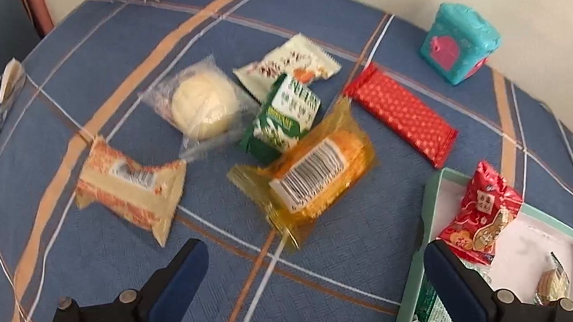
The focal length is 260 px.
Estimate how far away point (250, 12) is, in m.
0.299
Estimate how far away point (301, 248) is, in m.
0.185
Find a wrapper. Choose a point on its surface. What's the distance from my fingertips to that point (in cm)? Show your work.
Where the fingertips would meet: at (314, 235), depth ~ 13.1 cm
Wrapper: at (293, 191), depth ~ 15.3 cm
Forward = object depth - fingertip depth = 15.3 - 13.1 = 2.2 cm
Right of the fingertips ~ -1.2 cm
Down from the fingertips ~ -2.1 cm
Total distance = sqrt(forward**2 + right**2 + down**2) = sqrt(2.2**2 + (-1.2)**2 + (-2.1)**2) = 3.3 cm
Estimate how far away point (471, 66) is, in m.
0.257
